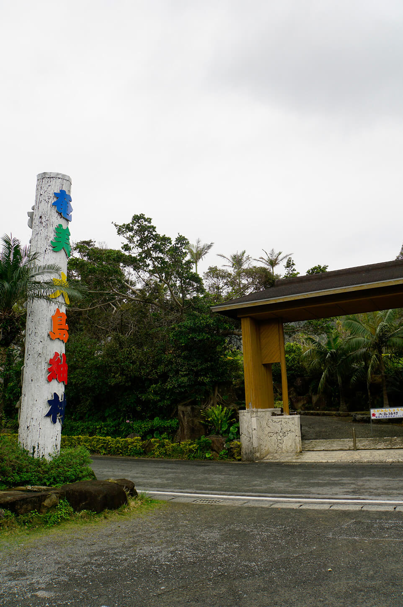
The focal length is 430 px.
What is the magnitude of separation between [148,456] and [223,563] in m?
11.0

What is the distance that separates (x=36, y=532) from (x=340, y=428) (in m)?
13.8

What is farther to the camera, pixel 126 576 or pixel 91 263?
pixel 91 263

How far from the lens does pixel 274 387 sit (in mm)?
23531

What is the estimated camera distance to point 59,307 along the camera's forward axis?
810cm

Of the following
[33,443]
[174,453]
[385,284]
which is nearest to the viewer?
[33,443]

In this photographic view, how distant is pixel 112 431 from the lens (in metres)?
16.8

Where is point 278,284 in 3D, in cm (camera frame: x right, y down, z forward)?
(266, -65, 1502)

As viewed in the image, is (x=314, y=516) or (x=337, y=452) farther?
(x=337, y=452)

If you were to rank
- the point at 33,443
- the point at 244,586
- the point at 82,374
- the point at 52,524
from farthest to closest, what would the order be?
the point at 82,374 > the point at 33,443 > the point at 52,524 > the point at 244,586

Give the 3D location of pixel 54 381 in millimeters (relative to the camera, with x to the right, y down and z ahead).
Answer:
(-2627, 1405, 7758)

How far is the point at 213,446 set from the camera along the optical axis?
1337 centimetres

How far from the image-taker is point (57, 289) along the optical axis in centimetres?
802

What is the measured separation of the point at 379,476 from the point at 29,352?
7.26 m

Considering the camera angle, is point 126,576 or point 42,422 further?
point 42,422

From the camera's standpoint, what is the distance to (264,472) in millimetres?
10234

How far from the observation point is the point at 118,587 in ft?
12.4

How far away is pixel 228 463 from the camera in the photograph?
12.1 metres

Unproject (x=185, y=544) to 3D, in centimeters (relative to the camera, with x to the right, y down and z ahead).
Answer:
(-18, 275, 494)

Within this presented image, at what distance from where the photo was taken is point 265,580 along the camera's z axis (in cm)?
378

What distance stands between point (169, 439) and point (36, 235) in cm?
952

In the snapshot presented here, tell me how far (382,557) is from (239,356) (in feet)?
66.2

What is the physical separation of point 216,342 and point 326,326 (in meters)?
5.28
